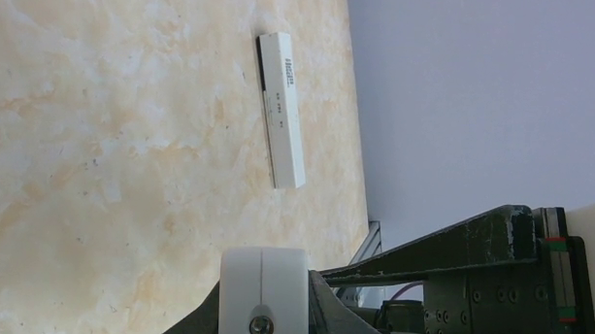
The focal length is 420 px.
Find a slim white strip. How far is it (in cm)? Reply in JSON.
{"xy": [283, 109], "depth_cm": 41.4}
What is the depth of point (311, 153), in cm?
53.4
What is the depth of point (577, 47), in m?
0.61
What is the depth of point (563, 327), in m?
0.15
